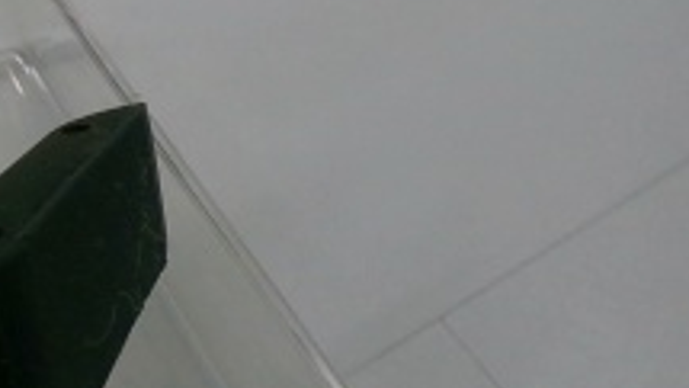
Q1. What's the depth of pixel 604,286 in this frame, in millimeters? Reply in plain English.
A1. Pixel 604,286 is at a depth of 222mm.

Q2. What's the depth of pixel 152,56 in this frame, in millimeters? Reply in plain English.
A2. Pixel 152,56 is at a depth of 287mm.

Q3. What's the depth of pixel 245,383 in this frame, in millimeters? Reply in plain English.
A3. Pixel 245,383 is at a depth of 197mm.

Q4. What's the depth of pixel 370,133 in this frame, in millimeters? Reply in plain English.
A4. Pixel 370,133 is at a depth of 263mm.

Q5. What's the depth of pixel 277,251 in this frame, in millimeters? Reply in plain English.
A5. Pixel 277,251 is at a depth of 226mm.

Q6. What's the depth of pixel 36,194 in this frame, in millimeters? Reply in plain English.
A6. Pixel 36,194 is at a depth of 77mm.

